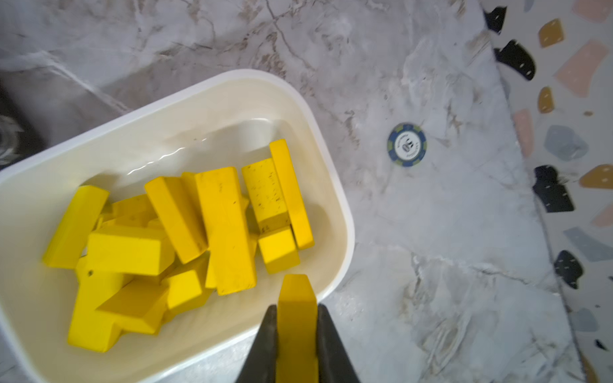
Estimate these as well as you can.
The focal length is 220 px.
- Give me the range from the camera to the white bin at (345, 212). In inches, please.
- 6.3 inches
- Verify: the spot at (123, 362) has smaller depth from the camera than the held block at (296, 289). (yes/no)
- No
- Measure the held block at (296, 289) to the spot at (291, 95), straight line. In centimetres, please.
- 11.6 centimetres
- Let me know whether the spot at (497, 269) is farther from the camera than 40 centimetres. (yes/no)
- No
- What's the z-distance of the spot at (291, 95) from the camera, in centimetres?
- 15.2 centimetres
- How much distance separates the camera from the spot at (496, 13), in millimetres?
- 269 millimetres
